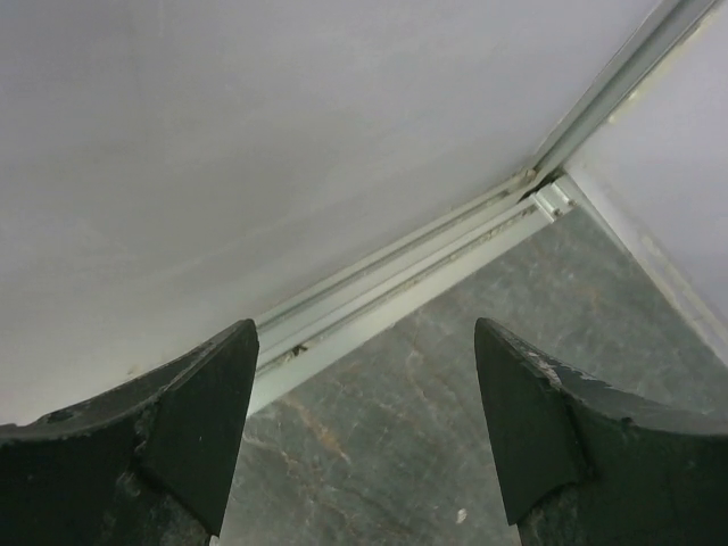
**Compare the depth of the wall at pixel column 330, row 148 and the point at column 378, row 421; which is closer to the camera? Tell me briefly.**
Closer: the wall at pixel column 330, row 148

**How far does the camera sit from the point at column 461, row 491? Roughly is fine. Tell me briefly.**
Estimated at 13 inches.

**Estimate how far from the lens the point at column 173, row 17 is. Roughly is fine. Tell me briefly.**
Close to 5 inches.

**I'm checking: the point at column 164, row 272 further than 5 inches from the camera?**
yes

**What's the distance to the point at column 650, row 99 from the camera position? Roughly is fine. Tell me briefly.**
Roughly 17 inches.

